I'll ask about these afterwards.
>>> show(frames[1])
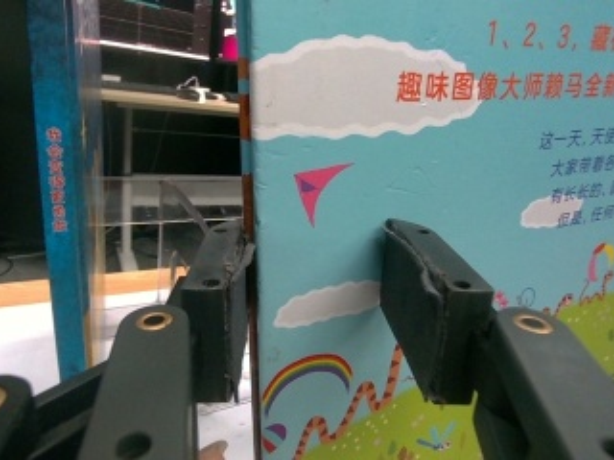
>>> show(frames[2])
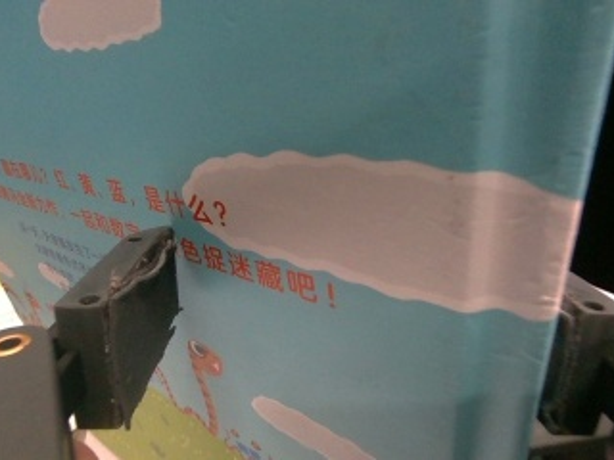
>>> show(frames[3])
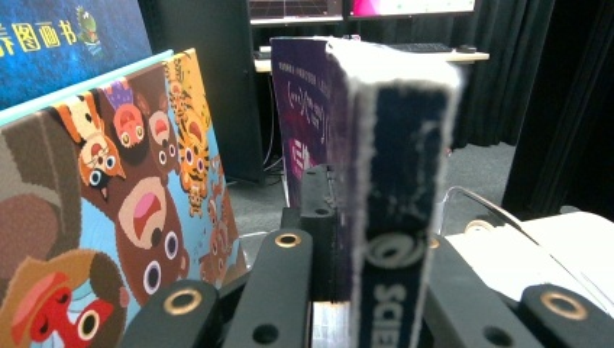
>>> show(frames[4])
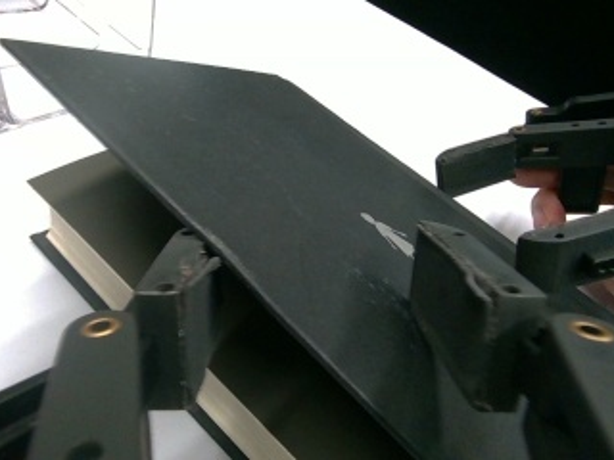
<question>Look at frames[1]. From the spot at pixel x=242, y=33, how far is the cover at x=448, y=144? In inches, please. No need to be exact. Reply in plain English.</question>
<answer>Close to 2 inches.</answer>
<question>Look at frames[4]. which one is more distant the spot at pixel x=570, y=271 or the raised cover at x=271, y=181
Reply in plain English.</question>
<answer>I think the spot at pixel x=570, y=271.</answer>
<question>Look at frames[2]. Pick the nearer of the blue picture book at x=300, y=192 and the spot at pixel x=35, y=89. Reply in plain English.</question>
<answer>That would be the blue picture book at x=300, y=192.</answer>
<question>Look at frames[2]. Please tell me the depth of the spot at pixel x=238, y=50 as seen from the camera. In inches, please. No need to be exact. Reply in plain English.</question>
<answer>Maybe 3 inches.</answer>
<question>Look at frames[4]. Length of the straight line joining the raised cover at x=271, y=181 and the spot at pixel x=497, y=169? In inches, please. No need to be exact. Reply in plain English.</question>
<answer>I get 7 inches.</answer>
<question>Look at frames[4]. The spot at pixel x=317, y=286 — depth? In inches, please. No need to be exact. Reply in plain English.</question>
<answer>That's 5 inches.</answer>
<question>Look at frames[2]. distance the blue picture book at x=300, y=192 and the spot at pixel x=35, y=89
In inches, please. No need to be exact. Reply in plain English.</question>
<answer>I'd say 4 inches.</answer>
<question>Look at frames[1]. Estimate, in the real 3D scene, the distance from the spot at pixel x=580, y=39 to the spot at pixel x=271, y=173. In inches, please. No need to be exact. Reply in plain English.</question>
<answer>Around 3 inches.</answer>
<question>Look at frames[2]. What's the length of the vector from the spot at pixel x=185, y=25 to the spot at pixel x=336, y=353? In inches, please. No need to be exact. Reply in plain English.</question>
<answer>The distance is about 3 inches.</answer>
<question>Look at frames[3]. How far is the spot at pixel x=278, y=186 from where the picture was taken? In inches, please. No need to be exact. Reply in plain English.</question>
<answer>I'd estimate 75 inches.</answer>
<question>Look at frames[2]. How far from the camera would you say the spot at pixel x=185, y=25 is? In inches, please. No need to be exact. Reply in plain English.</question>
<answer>About 3 inches from the camera.</answer>
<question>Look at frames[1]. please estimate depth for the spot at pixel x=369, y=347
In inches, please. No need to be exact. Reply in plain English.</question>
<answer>That's 4 inches.</answer>
